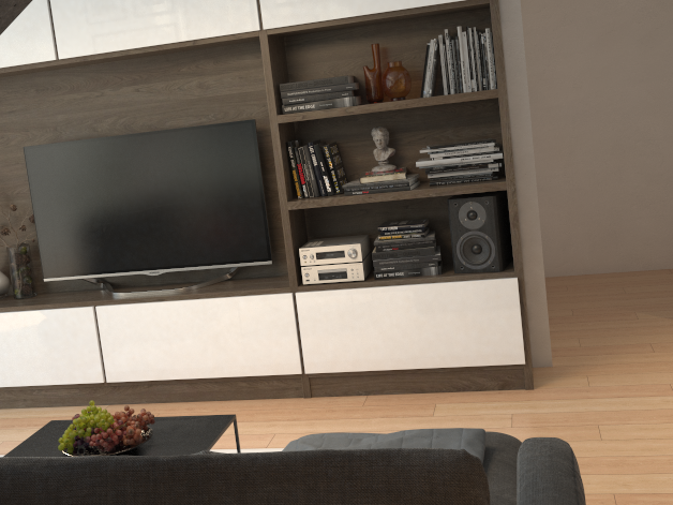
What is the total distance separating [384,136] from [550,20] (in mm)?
2357

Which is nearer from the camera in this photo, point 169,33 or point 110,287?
point 169,33

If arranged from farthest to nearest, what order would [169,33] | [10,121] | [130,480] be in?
[10,121] → [169,33] → [130,480]

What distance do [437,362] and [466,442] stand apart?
1816mm

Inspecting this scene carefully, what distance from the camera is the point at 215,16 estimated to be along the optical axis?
4.17m

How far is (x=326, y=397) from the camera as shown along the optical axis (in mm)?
4434

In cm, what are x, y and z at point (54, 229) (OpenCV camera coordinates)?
(-143, -11, 472)

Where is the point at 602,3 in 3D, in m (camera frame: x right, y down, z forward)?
(1.68, -1.57, 6.09)

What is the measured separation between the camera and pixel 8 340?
15.3ft

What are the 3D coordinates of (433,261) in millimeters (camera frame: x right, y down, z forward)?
(428, 37, 4267)

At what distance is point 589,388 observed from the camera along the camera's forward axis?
13.7ft

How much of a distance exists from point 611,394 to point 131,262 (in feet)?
7.57

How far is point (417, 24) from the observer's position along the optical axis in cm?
435

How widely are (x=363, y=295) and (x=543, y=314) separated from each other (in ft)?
2.85

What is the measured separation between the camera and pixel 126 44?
14.0 ft

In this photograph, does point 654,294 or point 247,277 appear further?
point 654,294

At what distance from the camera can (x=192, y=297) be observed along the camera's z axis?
14.6 ft

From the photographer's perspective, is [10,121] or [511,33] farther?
[10,121]

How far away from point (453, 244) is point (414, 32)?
99cm

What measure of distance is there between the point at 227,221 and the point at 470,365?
1317 millimetres

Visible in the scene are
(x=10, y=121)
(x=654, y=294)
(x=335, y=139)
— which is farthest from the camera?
(x=654, y=294)

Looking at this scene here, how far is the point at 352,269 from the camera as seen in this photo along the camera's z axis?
4.31 meters

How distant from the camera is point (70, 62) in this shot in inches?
171
